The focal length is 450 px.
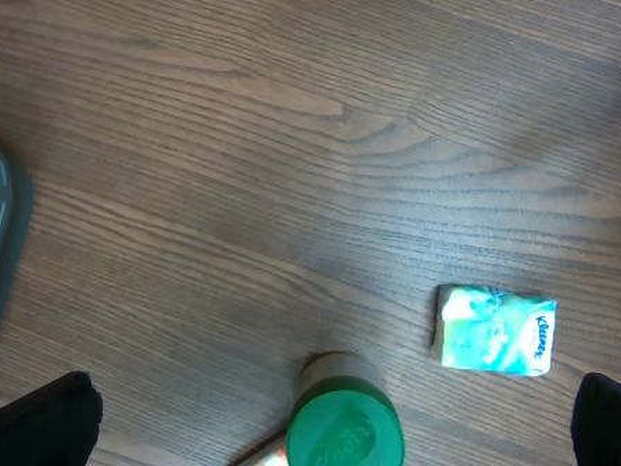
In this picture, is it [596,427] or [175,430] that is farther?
[175,430]

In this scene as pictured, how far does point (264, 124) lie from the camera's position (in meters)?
0.330

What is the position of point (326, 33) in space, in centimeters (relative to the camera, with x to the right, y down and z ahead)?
(1.2, -14.5, 33.0)

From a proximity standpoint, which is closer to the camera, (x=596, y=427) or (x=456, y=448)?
(x=596, y=427)

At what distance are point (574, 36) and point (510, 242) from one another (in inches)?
6.13

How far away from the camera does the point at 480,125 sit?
1.059 feet

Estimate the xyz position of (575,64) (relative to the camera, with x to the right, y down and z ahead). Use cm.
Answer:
(19.2, -12.1, 32.1)

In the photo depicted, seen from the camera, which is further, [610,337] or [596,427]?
[610,337]

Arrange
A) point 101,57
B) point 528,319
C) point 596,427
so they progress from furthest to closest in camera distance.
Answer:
point 101,57 > point 528,319 > point 596,427

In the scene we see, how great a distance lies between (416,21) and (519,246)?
0.586 ft

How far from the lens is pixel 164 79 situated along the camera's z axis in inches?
13.13

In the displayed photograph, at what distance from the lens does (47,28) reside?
33.8 centimetres

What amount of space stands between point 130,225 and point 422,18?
10.25 inches

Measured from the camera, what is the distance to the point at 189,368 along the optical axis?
1.075 feet

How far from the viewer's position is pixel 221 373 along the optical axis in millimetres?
327

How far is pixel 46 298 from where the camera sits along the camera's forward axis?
1.096 ft

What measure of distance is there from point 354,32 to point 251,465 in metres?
0.315

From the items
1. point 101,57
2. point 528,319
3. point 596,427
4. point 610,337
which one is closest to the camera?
point 596,427

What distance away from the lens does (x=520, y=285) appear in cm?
31.9

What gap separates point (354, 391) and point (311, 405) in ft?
0.080

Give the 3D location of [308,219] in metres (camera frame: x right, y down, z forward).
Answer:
(-0.001, -0.009, 0.326)

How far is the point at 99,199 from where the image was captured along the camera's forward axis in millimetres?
333

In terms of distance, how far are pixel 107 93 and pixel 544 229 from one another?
1.094 feet
